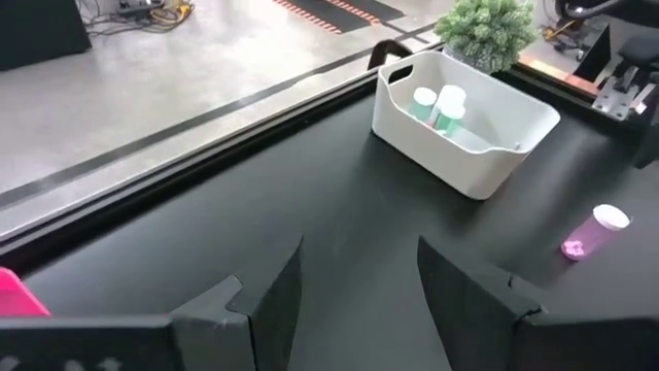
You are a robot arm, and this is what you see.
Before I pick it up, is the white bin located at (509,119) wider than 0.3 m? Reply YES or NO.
NO

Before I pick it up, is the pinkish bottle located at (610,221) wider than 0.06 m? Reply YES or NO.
NO

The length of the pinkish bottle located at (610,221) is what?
0.065 m

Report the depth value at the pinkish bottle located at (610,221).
0.306 m

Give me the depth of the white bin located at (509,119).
0.434 m

